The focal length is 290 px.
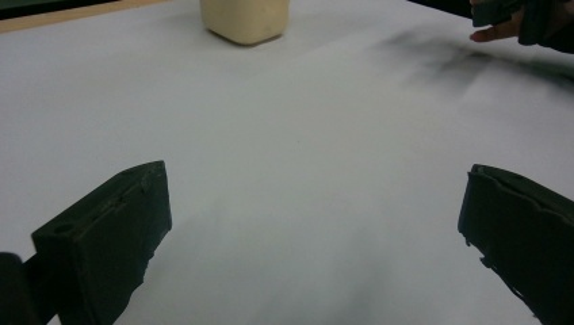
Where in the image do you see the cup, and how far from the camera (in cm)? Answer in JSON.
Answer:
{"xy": [245, 20], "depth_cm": 30.8}

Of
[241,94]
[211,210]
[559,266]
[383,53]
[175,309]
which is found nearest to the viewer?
[559,266]

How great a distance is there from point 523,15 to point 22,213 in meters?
0.48

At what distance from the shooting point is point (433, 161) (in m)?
0.23

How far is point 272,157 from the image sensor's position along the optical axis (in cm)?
21.0

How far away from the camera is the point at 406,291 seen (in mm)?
151

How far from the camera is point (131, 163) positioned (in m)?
0.19

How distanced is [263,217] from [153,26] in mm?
300

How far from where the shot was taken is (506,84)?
1.092 ft

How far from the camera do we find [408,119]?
26.2 centimetres

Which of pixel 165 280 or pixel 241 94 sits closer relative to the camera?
pixel 165 280

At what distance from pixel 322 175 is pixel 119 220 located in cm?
14.9

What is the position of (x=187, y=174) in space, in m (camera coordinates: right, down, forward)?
(-0.065, 0.007, 0.192)

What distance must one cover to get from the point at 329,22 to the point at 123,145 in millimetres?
331

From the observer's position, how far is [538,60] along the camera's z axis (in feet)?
1.29

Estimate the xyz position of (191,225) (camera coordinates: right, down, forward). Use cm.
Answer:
(-5.4, 3.5, 16.5)

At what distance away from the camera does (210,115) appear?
0.778 ft

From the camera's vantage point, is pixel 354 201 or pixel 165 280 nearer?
pixel 165 280
